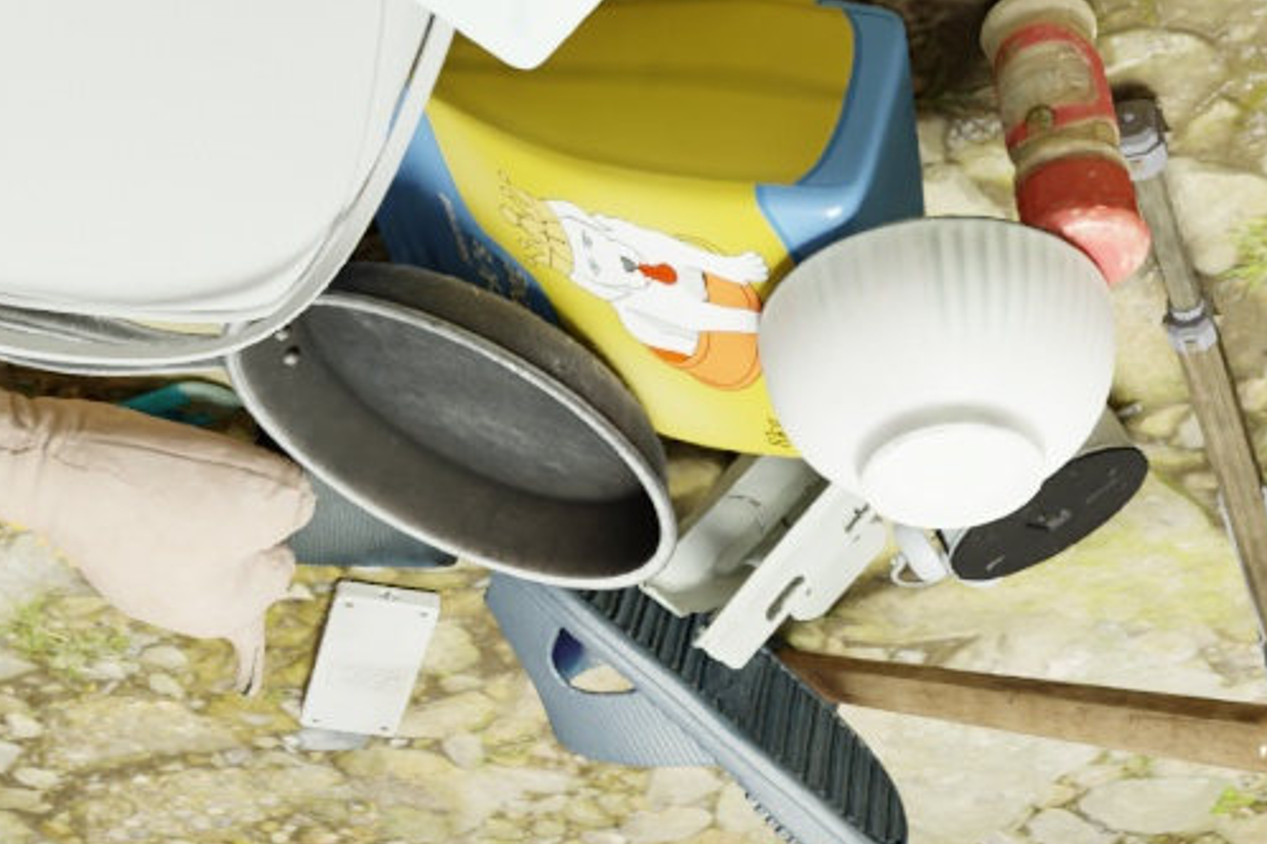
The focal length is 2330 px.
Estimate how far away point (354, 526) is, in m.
1.026
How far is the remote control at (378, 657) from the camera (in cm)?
117.1
